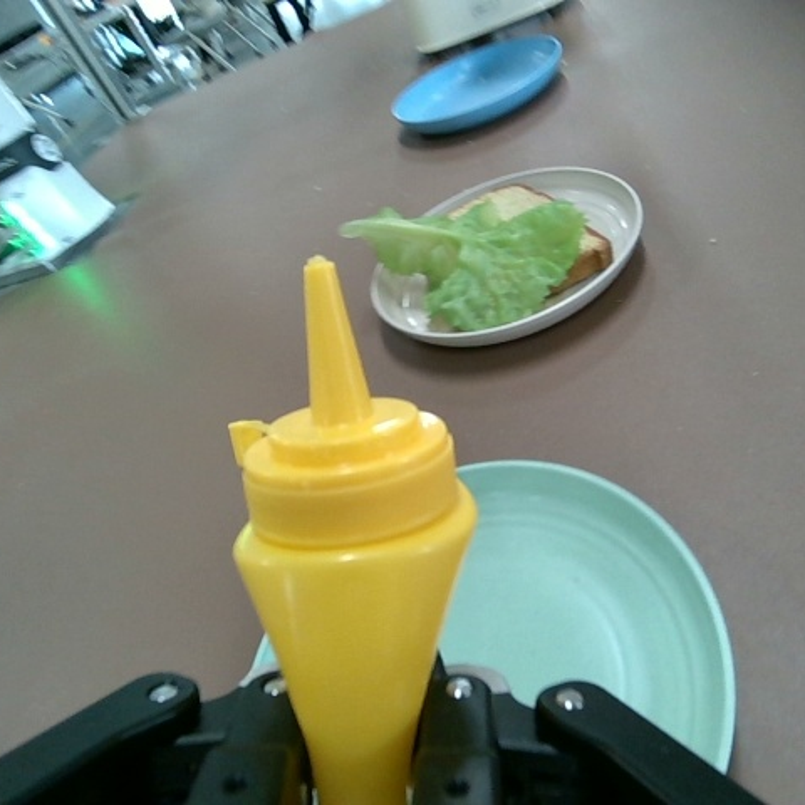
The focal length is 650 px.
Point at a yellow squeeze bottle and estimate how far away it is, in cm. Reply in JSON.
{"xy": [351, 545], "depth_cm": 9.6}
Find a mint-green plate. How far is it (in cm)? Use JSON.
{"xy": [577, 586], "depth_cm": 27.9}
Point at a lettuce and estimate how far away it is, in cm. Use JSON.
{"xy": [492, 269], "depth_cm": 41.7}
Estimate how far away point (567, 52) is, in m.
0.751
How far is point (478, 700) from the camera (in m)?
0.116
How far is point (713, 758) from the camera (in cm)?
20.4
